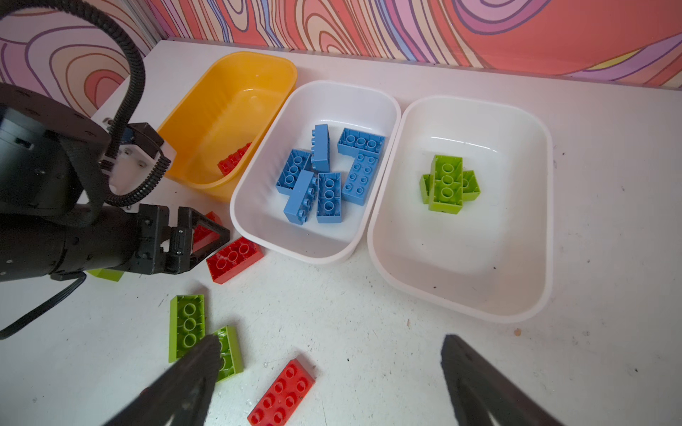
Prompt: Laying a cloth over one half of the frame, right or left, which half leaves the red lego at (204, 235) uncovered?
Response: right

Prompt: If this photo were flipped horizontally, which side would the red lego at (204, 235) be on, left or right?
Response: right

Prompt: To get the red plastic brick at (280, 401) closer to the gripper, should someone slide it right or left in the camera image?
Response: right

